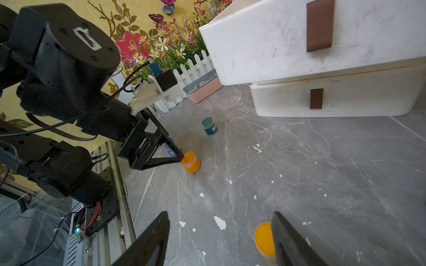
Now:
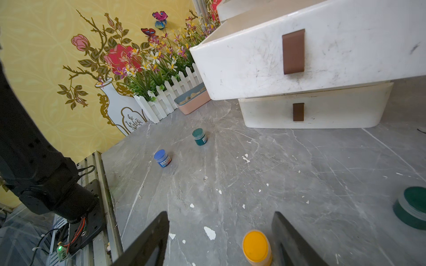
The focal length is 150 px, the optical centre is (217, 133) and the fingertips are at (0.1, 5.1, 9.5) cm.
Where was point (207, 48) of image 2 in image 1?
[218, 25]
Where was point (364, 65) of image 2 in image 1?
[408, 35]
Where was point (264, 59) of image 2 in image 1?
[283, 35]
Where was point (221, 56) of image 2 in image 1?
[234, 35]
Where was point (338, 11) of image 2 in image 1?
out of view
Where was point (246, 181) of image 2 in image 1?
[257, 172]
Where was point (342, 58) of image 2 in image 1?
[380, 28]
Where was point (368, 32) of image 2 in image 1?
out of view
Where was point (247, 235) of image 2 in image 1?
[259, 227]
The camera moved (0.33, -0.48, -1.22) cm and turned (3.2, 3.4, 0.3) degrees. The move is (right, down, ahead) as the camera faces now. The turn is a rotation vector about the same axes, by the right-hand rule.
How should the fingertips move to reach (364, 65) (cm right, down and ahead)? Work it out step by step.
Match in image 1: (408, 35)
Lens distortion: small
Corrected for the turn = (408, 35) rotated by (-3.2, -3.4, -0.3) degrees = (380, 52)
Parallax in x = 380 − 364 = 16 px
Pixels from centre = 380 − 217 = 163 px
Depth = (focal length × move right − pixels from centre × move ahead) / parallax = (150 × 0.33 − 163 × (-1.22)) / 16 = (49.5 − (-198.86)) / 16 = 248.36 / 16 = 15.5 cm
Right of the camera ≈ 15.3 cm
Down from the camera ≈ -6.7 cm
From the fingertips = (right, down, depth) − fingertips = (15.3, -6.7, 15.5) − (0.1, 5.1, 9.5) = (15.2, -11.8, 6.0) cm
Between the fingers? no
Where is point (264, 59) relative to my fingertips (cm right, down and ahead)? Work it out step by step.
Match in image 1: (283, 35)
Lens distortion: small, but non-square pixels can throw off triangulation
Estimated depth ≈ 17.4 cm
Right of the camera ≈ 5.5 cm
Down from the camera ≈ -8.1 cm
From the fingertips = (right, down, depth) − fingertips = (5.5, -8.1, 17.4) − (0.1, 5.1, 9.5) = (5.4, -13.2, 7.9) cm
Between the fingers? no
